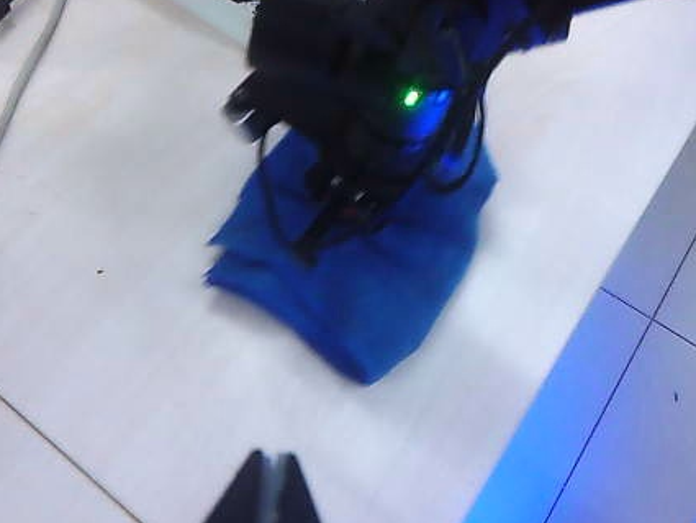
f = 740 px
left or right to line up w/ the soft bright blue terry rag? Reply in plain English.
Horizontally, the soft bright blue terry rag is offset from the gripper to the right.

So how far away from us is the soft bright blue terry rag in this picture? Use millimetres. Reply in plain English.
The soft bright blue terry rag sits 509 mm from the camera.

